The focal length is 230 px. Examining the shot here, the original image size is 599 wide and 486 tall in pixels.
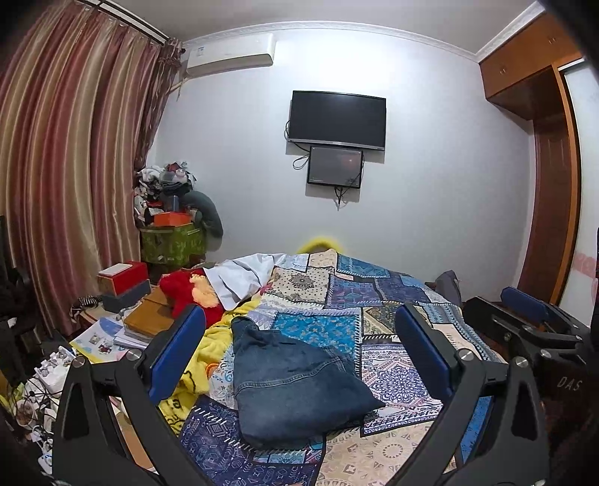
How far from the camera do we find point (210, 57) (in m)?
1.473

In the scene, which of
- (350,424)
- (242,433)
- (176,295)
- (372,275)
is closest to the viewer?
(242,433)

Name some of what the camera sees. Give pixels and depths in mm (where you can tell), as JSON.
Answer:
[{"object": "wardrobe", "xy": [543, 150]}, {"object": "wall TV", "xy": [337, 116], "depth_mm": 1549}, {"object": "patchwork bedspread", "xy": [374, 299], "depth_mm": 758}, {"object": "red plush toy", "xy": [187, 292], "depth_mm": 683}, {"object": "yellow blanket", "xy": [195, 359]}, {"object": "white garment", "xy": [240, 277], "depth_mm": 886}]

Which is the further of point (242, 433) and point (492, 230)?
point (492, 230)

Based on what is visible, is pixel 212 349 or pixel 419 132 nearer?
pixel 212 349

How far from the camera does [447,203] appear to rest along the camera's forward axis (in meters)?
1.608

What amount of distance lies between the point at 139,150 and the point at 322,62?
1792mm

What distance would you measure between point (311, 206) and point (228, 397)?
1.549m

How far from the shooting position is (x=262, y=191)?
1.812 meters

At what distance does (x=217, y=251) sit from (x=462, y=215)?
2.173 metres

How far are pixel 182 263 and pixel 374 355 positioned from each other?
1507mm

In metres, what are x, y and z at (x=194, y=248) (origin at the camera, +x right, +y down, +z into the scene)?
(-0.853, 0.058, 1.715)

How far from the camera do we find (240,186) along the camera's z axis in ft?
5.989

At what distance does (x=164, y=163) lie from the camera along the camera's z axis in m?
1.866

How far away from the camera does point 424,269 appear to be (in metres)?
1.749

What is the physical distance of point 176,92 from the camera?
1.720 m

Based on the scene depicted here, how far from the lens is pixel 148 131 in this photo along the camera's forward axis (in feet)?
5.298

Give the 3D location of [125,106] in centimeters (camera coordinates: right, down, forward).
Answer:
(-144.4, -111.5, 124.0)
